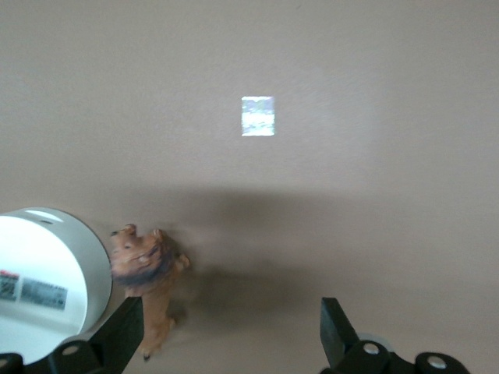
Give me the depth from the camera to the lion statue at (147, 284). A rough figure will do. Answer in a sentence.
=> Along the camera's viewing axis, the lion statue at (147, 284) is 18 centimeters out.
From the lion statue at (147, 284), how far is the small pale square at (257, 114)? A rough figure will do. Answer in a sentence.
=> In the real scene, the lion statue at (147, 284) and the small pale square at (257, 114) are separated by 14 centimeters, point to point.
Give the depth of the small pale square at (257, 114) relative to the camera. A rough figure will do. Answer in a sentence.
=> The small pale square at (257, 114) sits 23 centimeters from the camera.
